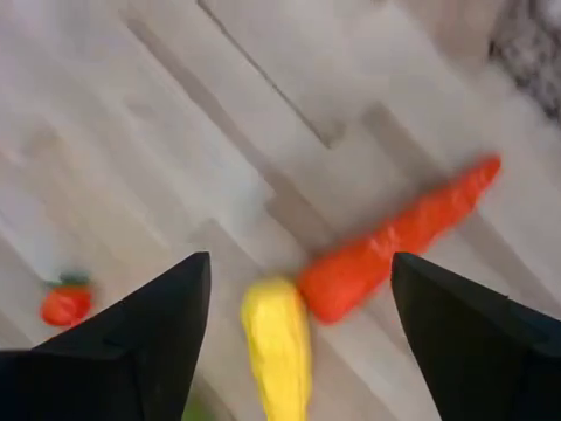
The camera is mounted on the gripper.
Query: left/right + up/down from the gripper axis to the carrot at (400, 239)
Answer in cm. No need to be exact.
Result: Right by 6 cm, then down by 4 cm.
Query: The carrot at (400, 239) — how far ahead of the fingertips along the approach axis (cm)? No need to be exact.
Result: ~10 cm.
